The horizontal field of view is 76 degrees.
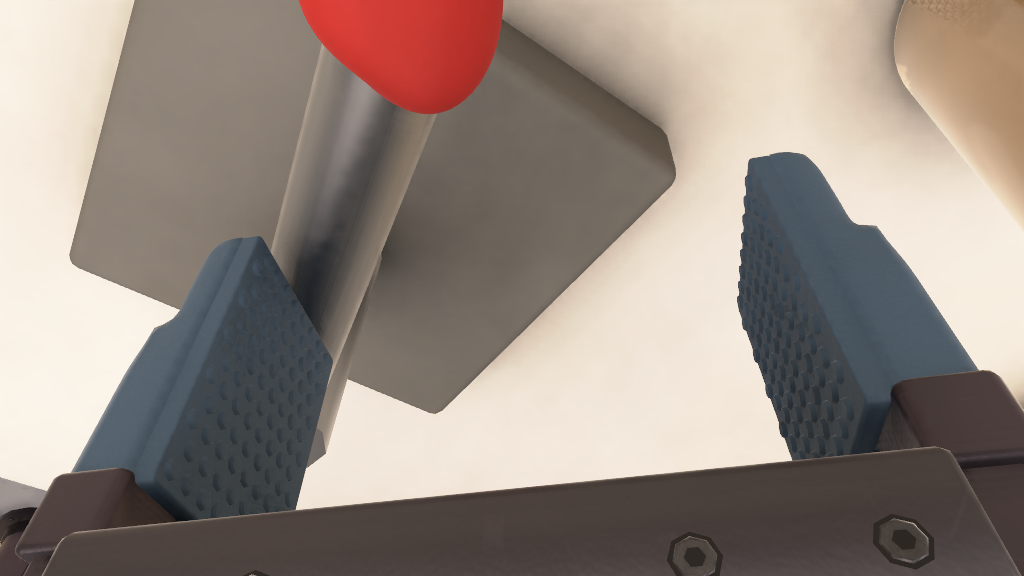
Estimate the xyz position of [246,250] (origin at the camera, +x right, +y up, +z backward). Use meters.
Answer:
(-0.049, 0.007, -0.121)

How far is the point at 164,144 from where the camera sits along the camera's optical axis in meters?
0.23

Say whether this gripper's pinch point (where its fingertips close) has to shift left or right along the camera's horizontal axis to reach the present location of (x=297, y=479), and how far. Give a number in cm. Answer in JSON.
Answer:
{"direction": "left", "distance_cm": 4.1}

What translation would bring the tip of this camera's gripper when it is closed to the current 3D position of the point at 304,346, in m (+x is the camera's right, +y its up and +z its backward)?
(-0.043, -0.015, -0.003)

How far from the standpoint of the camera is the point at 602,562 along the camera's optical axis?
2.37 inches

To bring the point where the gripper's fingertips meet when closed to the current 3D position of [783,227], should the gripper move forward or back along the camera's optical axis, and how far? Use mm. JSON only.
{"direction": "back", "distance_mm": 33}

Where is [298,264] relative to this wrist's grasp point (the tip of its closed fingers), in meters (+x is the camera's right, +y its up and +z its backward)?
(-0.043, 0.002, 0.000)

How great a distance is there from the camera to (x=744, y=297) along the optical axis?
0.427 feet

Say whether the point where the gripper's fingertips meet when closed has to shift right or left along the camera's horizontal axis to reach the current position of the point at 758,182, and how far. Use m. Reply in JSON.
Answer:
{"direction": "right", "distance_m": 0.041}

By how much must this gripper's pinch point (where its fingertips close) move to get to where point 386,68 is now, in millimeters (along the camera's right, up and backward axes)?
(-15, 23, 53)

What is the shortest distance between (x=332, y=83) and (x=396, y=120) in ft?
0.04

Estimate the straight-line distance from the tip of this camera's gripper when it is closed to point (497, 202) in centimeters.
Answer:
11.3

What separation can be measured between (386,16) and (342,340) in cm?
9.7

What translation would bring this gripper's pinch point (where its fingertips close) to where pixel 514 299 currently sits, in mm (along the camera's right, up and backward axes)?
(1, -8, -143)

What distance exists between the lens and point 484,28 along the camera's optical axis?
8.2 cm

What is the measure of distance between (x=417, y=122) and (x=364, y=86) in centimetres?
1.1

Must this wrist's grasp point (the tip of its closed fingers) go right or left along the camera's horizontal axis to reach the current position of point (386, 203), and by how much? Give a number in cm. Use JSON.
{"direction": "left", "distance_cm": 2.4}

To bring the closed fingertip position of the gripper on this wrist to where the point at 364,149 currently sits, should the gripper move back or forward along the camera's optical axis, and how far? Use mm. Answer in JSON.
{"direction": "back", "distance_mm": 19}

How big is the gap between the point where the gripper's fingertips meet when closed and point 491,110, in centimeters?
10.1

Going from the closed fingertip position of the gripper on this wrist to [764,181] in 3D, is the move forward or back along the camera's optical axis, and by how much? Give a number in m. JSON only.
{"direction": "back", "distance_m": 0.024}
